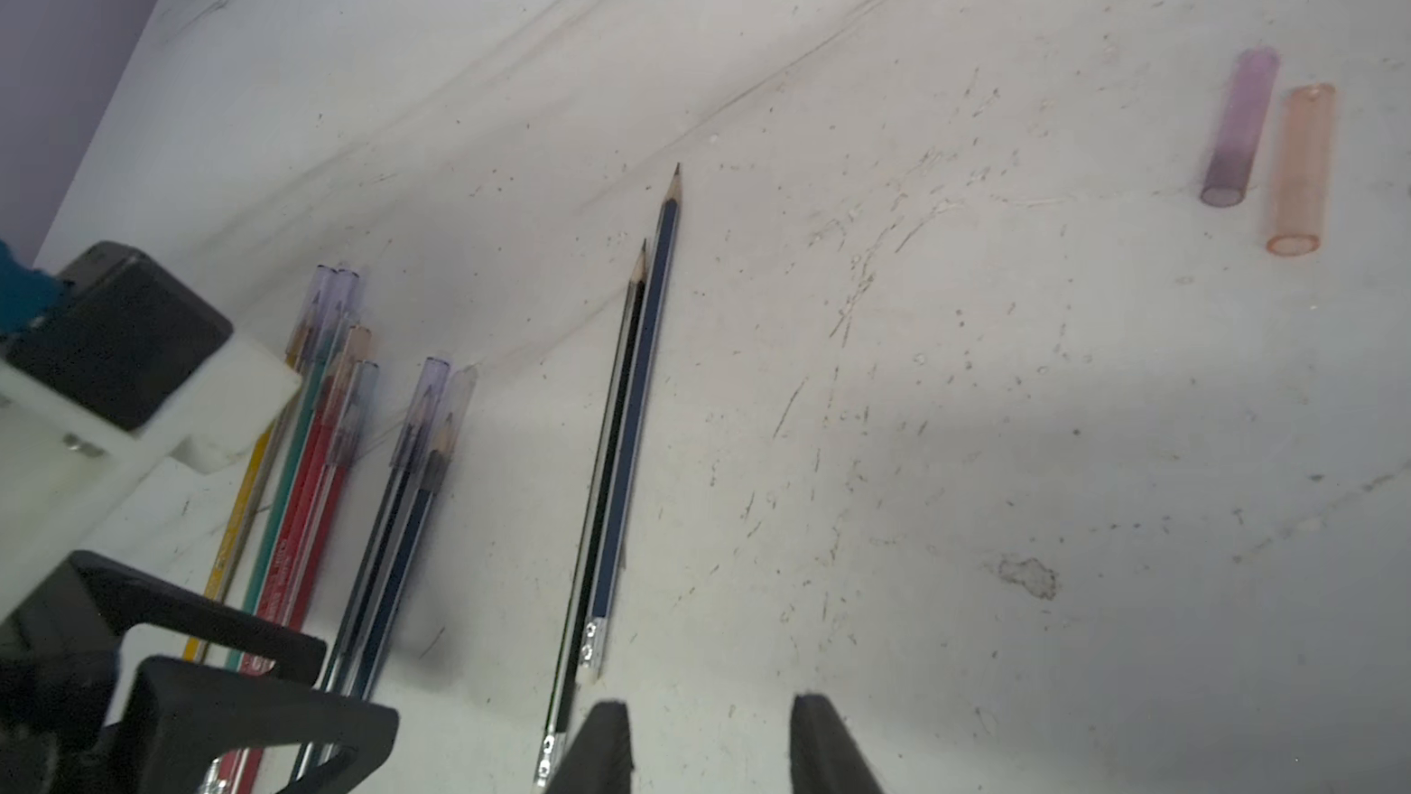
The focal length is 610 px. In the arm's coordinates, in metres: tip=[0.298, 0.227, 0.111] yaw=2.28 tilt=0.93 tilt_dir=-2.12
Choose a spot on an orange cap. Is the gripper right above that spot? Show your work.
Orange cap: at (1301, 170)
Spot straight below the gripper: (828, 700)
Error right in the image ≈ 0.143 m
Error up in the image ≈ 0.129 m
Image right, in the arm's axes = (cos(yaw), sin(yaw)) = (cos(2.28), sin(2.28)) = (-0.651, 0.759)
Image up, in the arm's axes = (-sin(yaw), cos(yaw)) = (-0.759, -0.651)
Move = error right * image right + error up * image up = 0.143 * (-0.651, 0.759) + 0.129 * (-0.759, -0.651) = (-0.191, 0.025) m
New position = tip + move = (0.298, 0.227) + (-0.191, 0.025) = (0.107, 0.252) m
Distance to move = sqrt((-0.191)^2 + 0.025^2) = 0.193 m
Lined up (within 0.02 m)? 0.193 >= 0.02, so no
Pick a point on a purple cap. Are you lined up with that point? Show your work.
Purple cap: at (1238, 128)
Spot straight below the gripper: (828, 700)
Error right in the image ≈ 0.133 m
Error up in the image ≈ 0.146 m
Image right, in the arm's axes = (cos(yaw), sin(yaw)) = (cos(2.28), sin(2.28)) = (-0.651, 0.759)
Image up, in the arm's axes = (-sin(yaw), cos(yaw)) = (-0.759, -0.651)
Move = error right * image right + error up * image up = 0.133 * (-0.651, 0.759) + 0.146 * (-0.759, -0.651) = (-0.197, 0.006) m
New position = tip + move = (0.298, 0.227) + (-0.197, 0.006) = (0.101, 0.233) m
Distance to move = sqrt((-0.197)^2 + 0.006^2) = 0.197 m
Lined up (within 0.02 m)? 0.197 >= 0.02, so no
